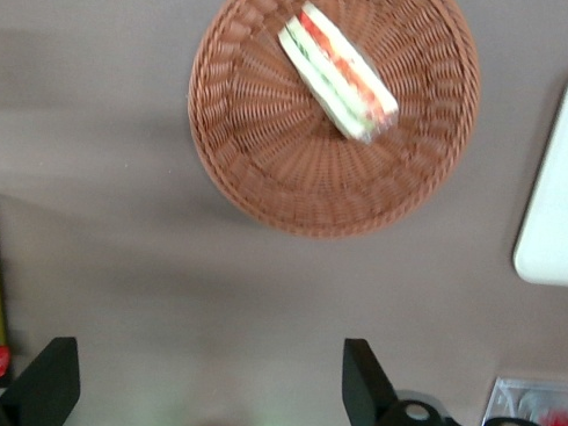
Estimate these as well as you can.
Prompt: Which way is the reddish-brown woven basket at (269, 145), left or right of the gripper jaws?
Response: right

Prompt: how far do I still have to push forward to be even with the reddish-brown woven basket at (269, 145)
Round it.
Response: roughly 37 centimeters

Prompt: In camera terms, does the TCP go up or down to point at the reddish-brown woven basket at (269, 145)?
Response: up

